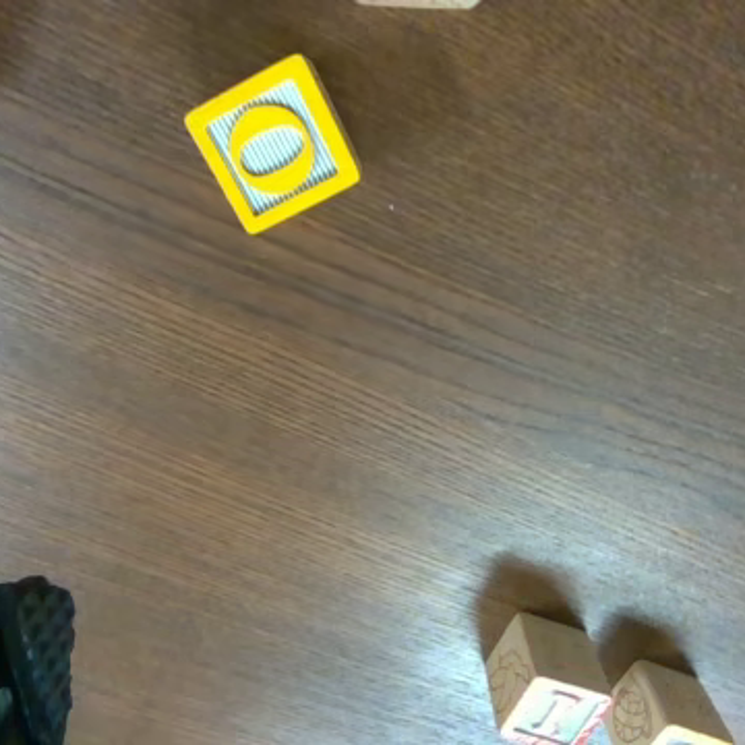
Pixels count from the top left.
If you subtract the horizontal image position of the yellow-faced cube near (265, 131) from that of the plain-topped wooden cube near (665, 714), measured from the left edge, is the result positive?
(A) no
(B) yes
B
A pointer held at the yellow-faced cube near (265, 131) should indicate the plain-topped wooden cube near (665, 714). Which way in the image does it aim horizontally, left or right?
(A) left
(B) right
B
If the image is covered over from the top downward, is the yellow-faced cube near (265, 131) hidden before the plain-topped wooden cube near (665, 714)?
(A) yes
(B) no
A
